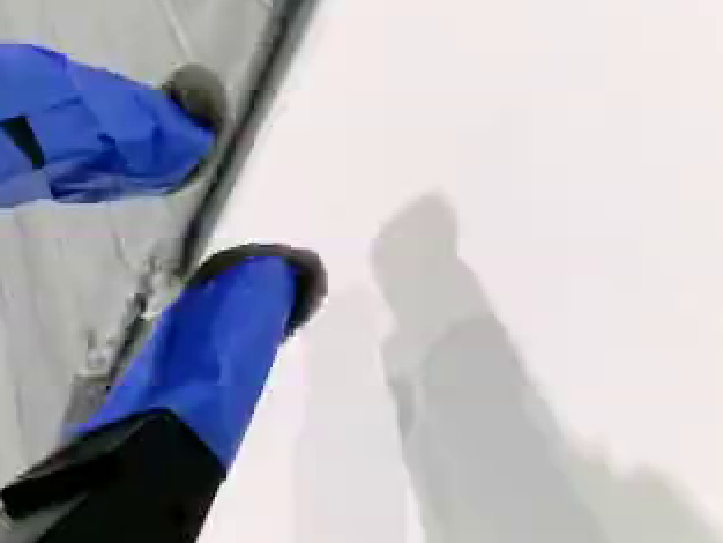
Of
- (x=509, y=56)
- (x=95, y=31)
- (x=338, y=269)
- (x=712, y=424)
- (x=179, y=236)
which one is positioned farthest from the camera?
(x=95, y=31)

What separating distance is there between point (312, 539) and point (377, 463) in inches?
0.87

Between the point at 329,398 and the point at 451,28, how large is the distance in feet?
0.211

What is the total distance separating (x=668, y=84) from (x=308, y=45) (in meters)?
0.083

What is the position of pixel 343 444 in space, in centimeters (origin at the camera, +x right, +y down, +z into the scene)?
(-0.3, 2.8, 17.2)

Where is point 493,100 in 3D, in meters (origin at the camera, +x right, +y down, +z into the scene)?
(0.019, -0.024, 0.146)

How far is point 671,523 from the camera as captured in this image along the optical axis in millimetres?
120

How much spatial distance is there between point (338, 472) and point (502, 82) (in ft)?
0.227

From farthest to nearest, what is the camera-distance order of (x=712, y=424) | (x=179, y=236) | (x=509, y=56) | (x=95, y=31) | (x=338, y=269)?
(x=95, y=31) > (x=179, y=236) > (x=338, y=269) > (x=509, y=56) > (x=712, y=424)

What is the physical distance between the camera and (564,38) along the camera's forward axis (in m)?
0.136

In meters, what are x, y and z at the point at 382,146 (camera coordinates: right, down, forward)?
(0.003, -0.020, 0.168)

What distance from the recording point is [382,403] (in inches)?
6.47

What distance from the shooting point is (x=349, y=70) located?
0.579 feet

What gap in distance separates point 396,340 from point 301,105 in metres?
0.052

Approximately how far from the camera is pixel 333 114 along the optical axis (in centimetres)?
18.0

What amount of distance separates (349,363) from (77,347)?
0.117 meters

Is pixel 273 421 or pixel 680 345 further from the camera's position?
pixel 273 421

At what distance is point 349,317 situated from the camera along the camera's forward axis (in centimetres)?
17.3

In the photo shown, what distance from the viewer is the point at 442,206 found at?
0.155 meters

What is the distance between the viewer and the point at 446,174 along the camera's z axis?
0.507ft

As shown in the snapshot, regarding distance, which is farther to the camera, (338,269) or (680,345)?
(338,269)

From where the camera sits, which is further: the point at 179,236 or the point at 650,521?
the point at 179,236

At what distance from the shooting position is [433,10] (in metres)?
0.159
